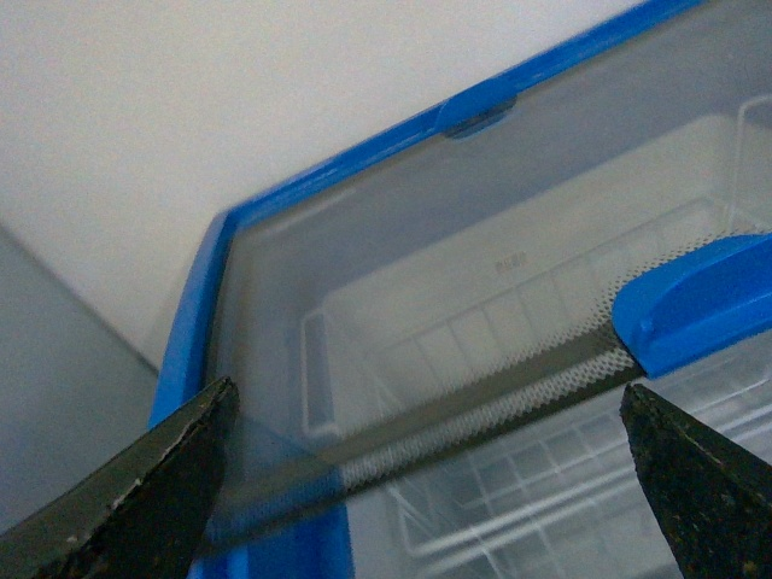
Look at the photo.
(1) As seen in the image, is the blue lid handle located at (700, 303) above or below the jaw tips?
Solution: above
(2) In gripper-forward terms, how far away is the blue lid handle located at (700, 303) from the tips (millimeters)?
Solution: 69 millimeters
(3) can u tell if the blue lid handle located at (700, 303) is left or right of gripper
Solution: right
